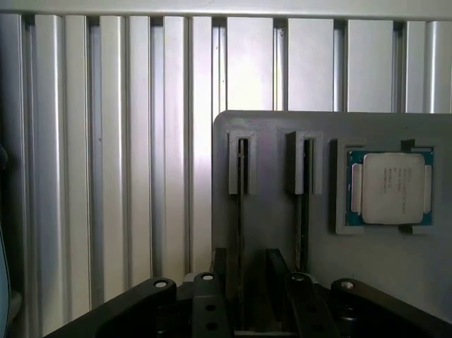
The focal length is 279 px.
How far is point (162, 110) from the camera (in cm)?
17.7
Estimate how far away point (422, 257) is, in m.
0.178
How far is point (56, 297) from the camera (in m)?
0.174
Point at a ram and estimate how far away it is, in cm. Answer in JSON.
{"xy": [241, 205], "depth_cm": 16.2}
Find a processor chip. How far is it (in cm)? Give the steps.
Location: (391, 188)
Edges: (349, 188), (430, 188)
Size in pixels = 430 - 349 = 81 px
Real size ≈ 5.0 cm
Distance from the camera = focal length * real size / size in pixels = 279 * 5.0 / 81 = 17.2 cm
